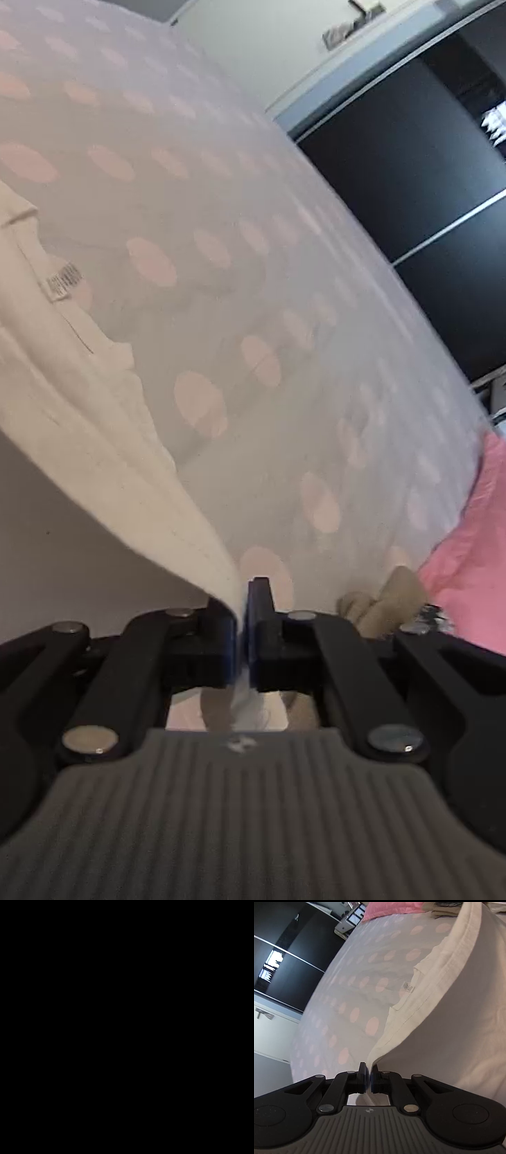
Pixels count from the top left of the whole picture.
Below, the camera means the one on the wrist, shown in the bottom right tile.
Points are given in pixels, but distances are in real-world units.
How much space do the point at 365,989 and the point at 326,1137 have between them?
0.625 meters

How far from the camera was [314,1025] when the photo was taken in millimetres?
929

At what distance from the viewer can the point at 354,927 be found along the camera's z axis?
1.405m

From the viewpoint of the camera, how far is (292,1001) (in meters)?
2.023

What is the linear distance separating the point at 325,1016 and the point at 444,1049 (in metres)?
0.759

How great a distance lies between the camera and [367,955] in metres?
0.757

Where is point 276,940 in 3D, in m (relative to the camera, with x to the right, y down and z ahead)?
(-1.520, -1.357, 1.469)

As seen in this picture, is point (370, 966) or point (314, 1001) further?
point (314, 1001)

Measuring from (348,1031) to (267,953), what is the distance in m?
2.117

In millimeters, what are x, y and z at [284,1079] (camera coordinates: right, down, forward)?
(-1472, 803, 1785)

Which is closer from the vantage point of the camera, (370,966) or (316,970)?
(370,966)

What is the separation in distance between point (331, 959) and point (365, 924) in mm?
1237

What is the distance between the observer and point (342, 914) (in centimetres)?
156.9

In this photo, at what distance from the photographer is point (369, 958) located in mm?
732

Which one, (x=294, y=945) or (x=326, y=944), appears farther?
(x=326, y=944)

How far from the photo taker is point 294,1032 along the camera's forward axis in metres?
2.169

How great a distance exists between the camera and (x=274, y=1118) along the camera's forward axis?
42 millimetres
